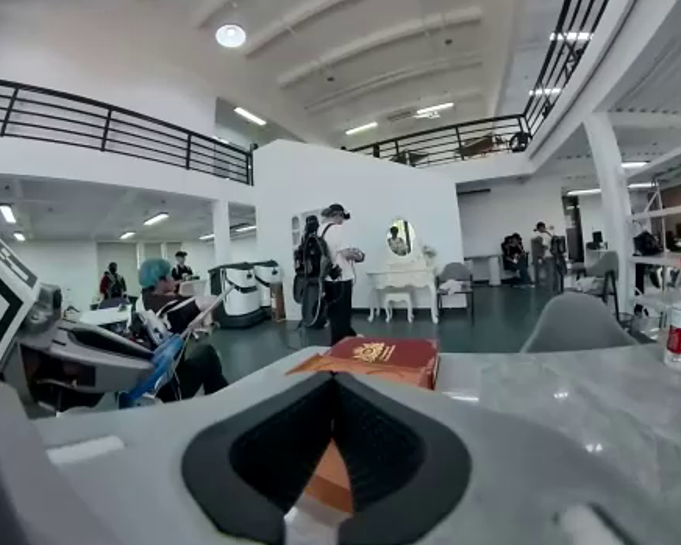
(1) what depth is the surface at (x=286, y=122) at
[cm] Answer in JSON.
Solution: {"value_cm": 574.1}
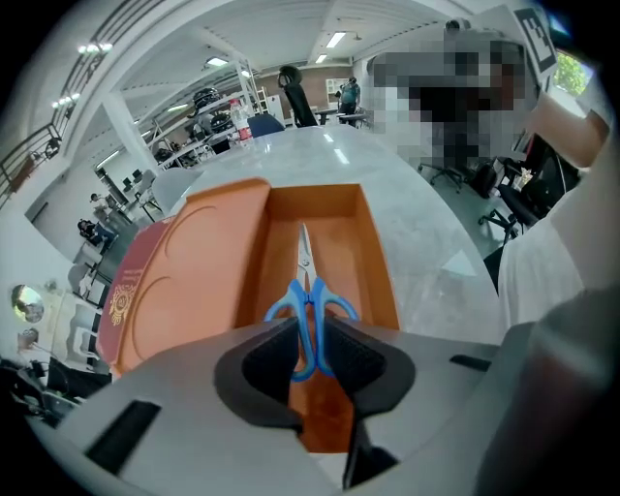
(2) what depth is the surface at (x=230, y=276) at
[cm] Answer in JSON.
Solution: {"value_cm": 11.3}
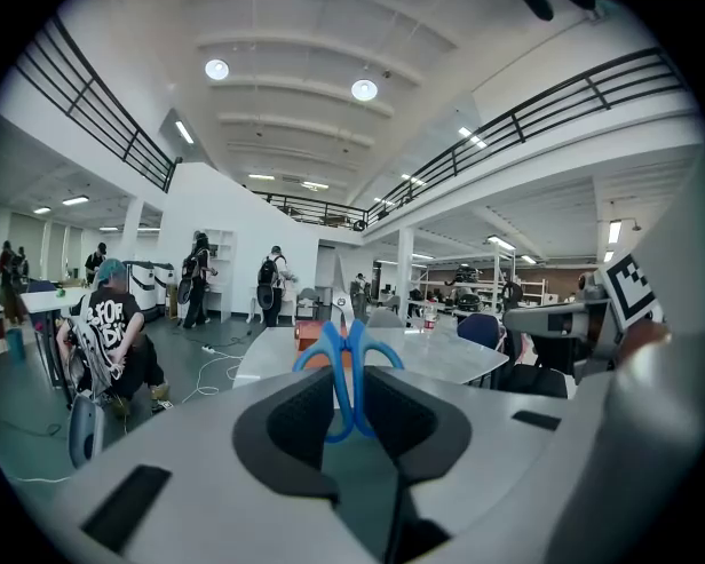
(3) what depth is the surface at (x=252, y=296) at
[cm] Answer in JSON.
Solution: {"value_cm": 328.1}
